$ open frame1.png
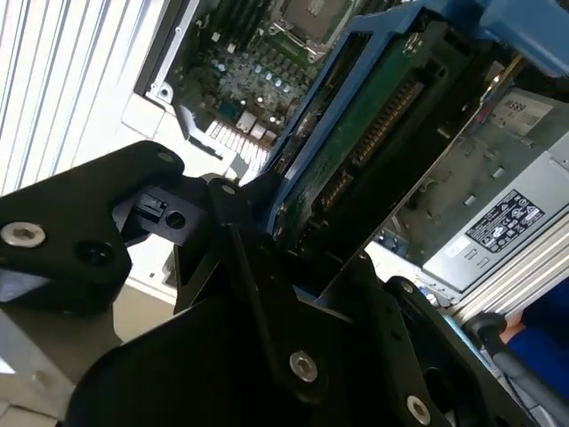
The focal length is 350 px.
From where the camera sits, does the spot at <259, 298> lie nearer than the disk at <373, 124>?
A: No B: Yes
B
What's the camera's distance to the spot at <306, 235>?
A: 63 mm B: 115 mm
B
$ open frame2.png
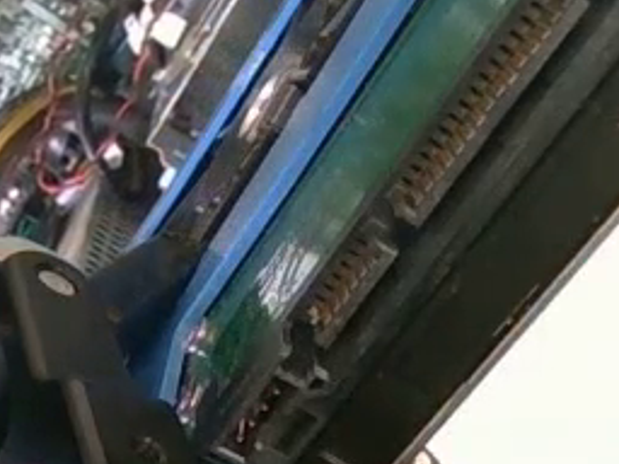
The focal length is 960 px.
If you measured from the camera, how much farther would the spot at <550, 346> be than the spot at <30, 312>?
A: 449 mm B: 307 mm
A
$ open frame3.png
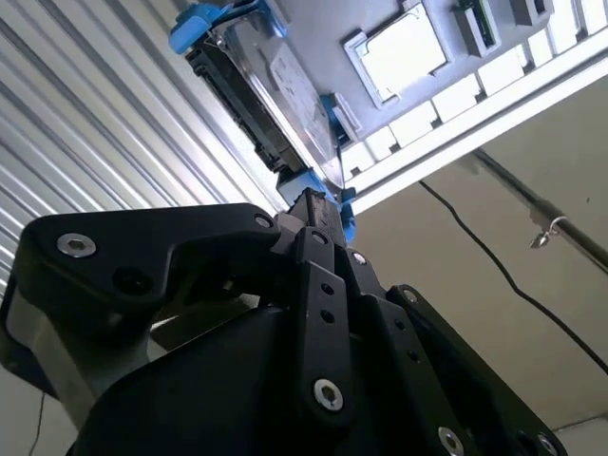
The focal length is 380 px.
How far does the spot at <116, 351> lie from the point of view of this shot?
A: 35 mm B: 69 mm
B
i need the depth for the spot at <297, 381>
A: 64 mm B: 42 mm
A
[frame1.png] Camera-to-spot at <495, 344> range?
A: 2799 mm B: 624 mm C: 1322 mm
B
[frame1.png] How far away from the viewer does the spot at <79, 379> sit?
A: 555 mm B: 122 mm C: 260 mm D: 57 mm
D
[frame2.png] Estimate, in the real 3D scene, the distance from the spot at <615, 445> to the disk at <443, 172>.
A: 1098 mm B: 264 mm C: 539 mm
C
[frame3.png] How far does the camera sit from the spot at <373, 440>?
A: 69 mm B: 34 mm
A
